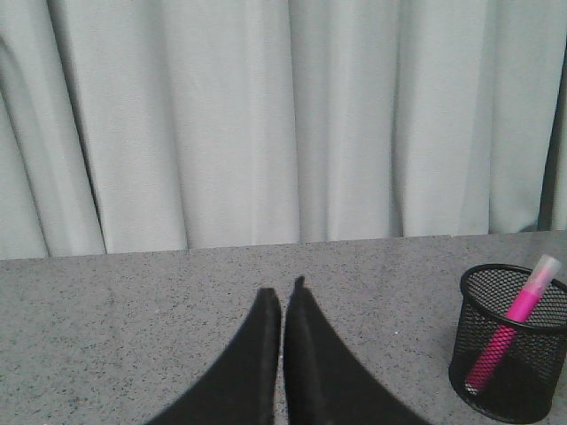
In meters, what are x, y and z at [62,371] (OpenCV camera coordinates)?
(-0.202, 0.161, 0.403)

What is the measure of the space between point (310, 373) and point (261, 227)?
53.8 cm

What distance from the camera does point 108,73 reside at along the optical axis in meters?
0.506

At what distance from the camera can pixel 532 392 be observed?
343 mm

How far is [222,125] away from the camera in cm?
56.9

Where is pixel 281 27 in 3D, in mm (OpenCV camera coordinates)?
(-3, -193, 505)

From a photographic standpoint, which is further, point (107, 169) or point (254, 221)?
point (254, 221)

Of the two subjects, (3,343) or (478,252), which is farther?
(478,252)

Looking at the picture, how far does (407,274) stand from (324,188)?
16.0 centimetres

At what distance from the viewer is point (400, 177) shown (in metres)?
0.629

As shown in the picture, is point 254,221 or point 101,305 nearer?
point 101,305

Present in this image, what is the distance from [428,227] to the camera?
64.3 centimetres

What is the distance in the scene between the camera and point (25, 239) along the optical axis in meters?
0.571

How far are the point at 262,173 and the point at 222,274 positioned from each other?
0.138 m

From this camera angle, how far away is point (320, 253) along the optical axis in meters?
0.599

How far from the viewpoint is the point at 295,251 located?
1.975 feet

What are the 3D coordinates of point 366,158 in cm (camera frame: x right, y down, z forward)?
(11.3, -4.9, 59.7)

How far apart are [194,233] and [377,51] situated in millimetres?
349

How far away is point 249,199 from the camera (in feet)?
1.982

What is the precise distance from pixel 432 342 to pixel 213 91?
15.08 inches

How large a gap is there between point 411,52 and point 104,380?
1.646 ft

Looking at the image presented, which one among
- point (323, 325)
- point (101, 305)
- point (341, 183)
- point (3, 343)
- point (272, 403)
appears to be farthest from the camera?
point (341, 183)

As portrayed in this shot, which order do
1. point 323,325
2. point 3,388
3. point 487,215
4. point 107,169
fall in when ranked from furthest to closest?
1. point 487,215
2. point 107,169
3. point 3,388
4. point 323,325
